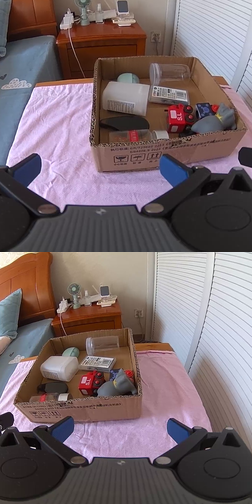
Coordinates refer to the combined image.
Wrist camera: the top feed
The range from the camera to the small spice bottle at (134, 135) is 10.2 inches.
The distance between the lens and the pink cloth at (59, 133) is 13.7 inches.
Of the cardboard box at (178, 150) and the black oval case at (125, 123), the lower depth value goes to the cardboard box.
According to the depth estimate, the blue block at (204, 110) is 11.9 inches from the camera.
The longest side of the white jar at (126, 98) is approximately 3.3 inches.
